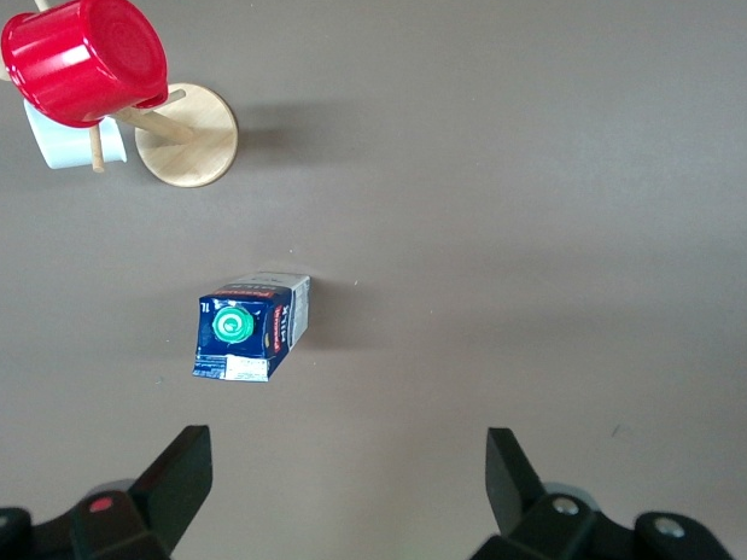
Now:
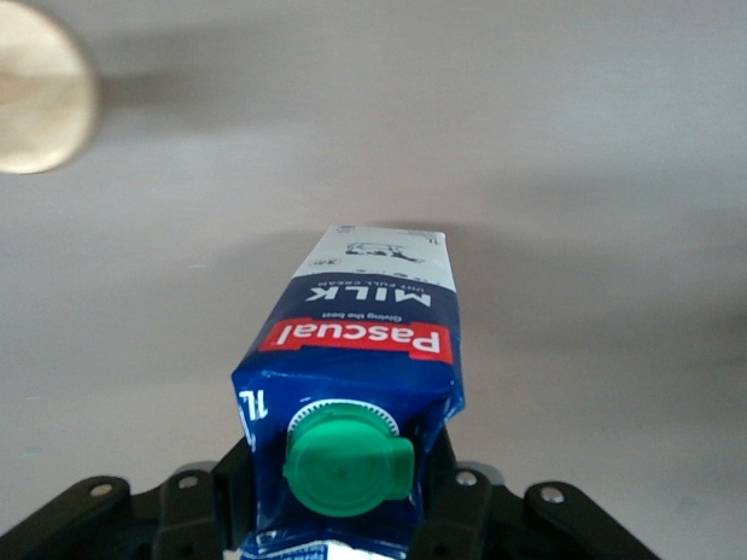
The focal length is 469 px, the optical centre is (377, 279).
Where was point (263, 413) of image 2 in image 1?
moved
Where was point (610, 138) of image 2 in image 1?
[552, 177]
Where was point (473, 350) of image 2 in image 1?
[468, 311]
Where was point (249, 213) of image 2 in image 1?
[327, 216]
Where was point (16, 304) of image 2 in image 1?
[166, 272]
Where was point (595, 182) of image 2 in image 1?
[544, 204]
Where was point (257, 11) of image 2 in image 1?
[341, 95]
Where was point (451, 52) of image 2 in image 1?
[457, 123]
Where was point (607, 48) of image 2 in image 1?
[549, 125]
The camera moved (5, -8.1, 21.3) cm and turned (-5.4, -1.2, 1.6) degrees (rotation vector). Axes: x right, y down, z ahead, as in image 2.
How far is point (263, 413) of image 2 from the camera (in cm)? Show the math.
In image 1: it moved, so can't triangulate
Depth ≈ 12.3 cm
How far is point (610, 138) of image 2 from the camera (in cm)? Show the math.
In image 1: (552, 177)
Lens distortion: small
Corrected for the turn = (552, 177) rotated by (5.4, 1.2, -1.6) degrees = (564, 123)
Disparity in x = 564 − 610 = -46 px
Pixels from centre = 564 − 377 = 187 px
Depth = (focal length × move right − pixels from centre × move ahead) ÷ disparity = (469 × 5 − 187 × 21.3) ÷ (-46) = (2345 − 3983.1) ÷ (-46) = -1638.1 ÷ (-46) = 35.6 cm
